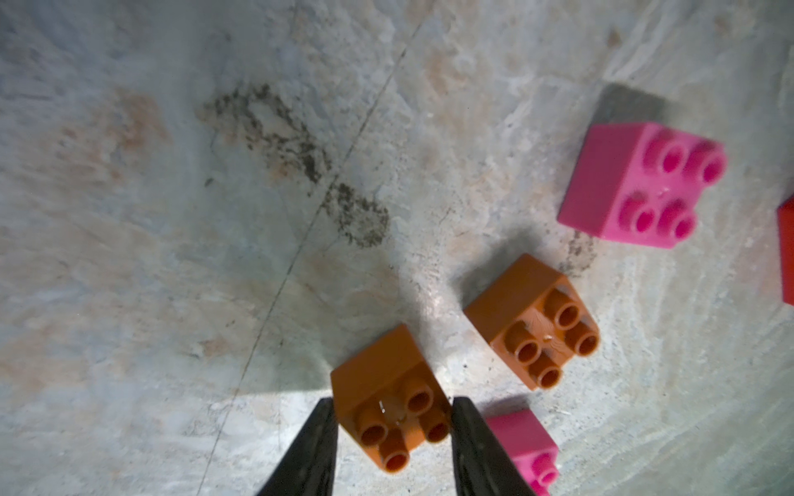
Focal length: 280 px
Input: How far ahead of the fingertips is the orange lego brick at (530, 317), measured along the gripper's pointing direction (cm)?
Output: 0.9
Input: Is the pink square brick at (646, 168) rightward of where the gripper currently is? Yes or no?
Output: yes
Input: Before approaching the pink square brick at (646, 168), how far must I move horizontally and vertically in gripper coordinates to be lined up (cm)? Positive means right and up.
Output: (7.2, 7.2)
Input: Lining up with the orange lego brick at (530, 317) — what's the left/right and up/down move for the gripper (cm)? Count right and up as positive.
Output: (4.5, 3.0)
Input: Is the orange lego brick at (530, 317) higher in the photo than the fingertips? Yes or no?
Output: yes
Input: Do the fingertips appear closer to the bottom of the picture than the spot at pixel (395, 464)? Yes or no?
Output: no
